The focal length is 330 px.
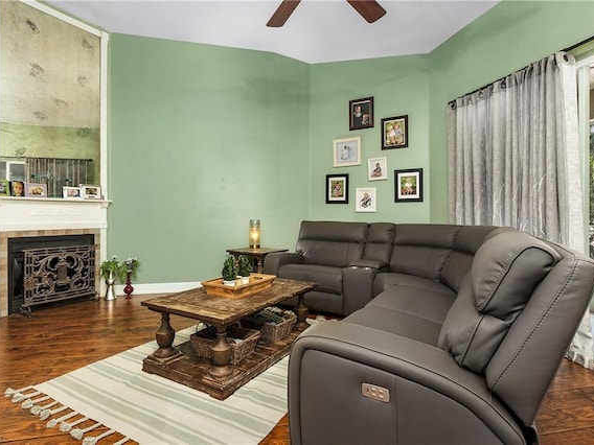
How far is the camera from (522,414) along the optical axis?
0.94 metres

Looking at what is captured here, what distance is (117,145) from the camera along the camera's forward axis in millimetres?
3918

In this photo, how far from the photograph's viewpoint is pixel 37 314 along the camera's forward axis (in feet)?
10.5

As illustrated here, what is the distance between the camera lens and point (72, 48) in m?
3.66

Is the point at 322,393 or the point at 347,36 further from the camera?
the point at 347,36

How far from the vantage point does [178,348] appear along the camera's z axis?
227cm

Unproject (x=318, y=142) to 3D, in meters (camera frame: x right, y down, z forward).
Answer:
(0.30, -1.14, 4.65)

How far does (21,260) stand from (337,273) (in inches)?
126

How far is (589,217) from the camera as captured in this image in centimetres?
244

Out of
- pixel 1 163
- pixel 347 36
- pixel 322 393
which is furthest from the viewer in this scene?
pixel 347 36

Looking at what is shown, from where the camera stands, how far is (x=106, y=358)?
2.20m

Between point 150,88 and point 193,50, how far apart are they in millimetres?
750

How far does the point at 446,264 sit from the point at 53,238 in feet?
13.2

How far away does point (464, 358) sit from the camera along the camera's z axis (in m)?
1.06

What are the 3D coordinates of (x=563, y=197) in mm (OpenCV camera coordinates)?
(1897, -175, 2361)

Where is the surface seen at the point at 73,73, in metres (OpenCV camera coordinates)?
(-2.56, -1.71, 3.68)

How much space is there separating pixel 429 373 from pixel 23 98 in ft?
14.2

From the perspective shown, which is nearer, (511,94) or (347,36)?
(511,94)

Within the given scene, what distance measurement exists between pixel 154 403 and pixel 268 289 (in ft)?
3.38

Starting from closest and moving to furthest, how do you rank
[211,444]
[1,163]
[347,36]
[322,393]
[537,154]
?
[322,393], [211,444], [537,154], [1,163], [347,36]

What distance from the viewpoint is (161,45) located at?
405 cm

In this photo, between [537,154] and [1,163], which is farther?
[1,163]

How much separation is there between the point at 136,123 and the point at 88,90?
0.61 metres
